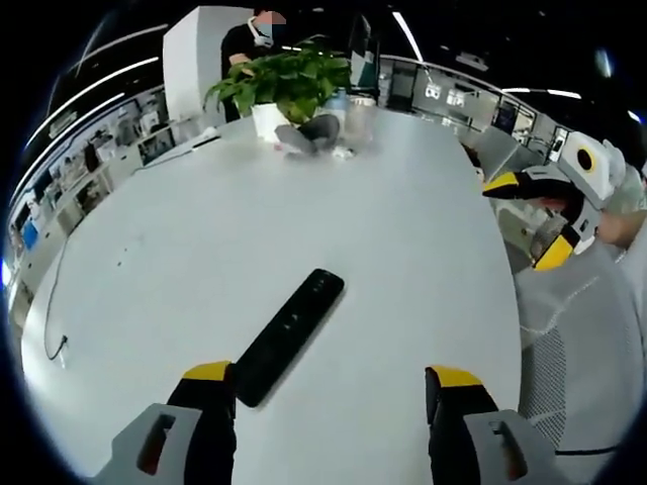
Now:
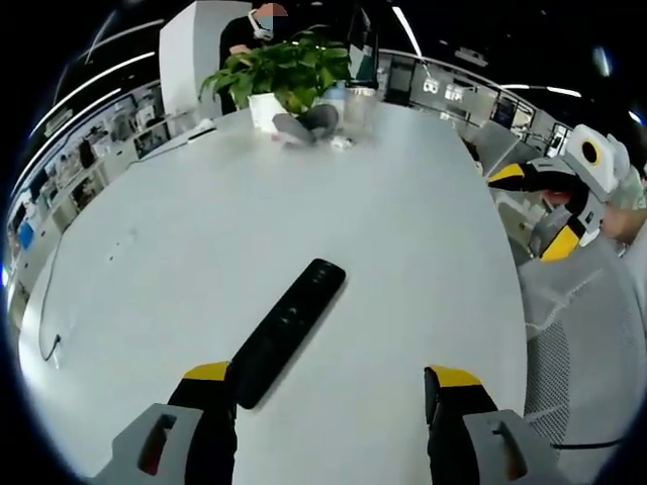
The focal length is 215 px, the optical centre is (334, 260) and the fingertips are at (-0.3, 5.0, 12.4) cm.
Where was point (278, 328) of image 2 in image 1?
[280, 334]
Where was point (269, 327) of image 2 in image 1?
[271, 334]
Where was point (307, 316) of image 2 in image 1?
[308, 322]
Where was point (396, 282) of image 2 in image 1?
[393, 289]
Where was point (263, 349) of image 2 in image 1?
[265, 353]
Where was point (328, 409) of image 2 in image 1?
[326, 409]
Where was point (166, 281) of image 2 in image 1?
[172, 288]
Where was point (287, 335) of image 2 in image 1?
[289, 340]
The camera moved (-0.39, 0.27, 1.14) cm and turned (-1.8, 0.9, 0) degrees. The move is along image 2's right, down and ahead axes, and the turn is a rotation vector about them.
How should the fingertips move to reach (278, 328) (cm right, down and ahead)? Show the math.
Match in image 1: (280, 334)
Lens distortion: small
Corrected for the turn = (280, 334) rotated by (1.8, -0.9, 0) degrees = (277, 327)
Disparity in x = 277 - 278 = -1 px, too small to triangulate
Estimated depth ≈ 16.6 cm
Right of the camera ≈ -4.6 cm
Down from the camera ≈ 5.6 cm
From the fingertips = (right, down, depth) - fingertips = (-4.6, 5.6, 16.6) - (-0.3, 5.0, 12.4) = (-4.3, 0.6, 4.2) cm
If I closed now, would that point be between the fingertips? no
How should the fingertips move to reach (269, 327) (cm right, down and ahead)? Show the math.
Match in image 1: (271, 334)
Lens distortion: small
Corrected for the turn = (271, 334) rotated by (1.8, -0.9, 0) degrees = (268, 327)
Disparity in x = 268 - 269 = -1 px, too small to triangulate
Estimated depth ≈ 16.5 cm
Right of the camera ≈ -5.4 cm
Down from the camera ≈ 5.6 cm
From the fingertips = (right, down, depth) - fingertips = (-5.4, 5.6, 16.5) - (-0.3, 5.0, 12.4) = (-5.1, 0.6, 4.1) cm
If I closed now, would that point be between the fingertips? no
